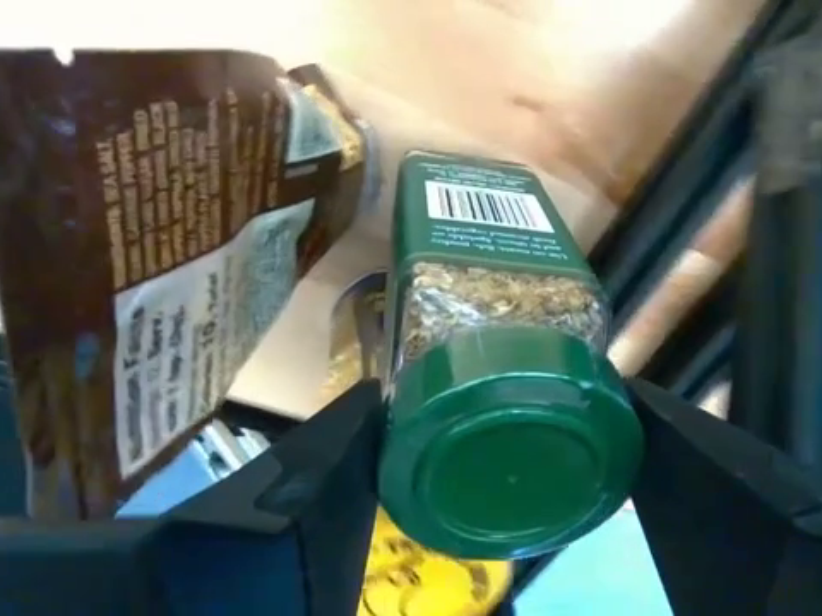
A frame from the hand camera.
So is the green lid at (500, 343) closer to the fingertips, or the brown packet? The green lid
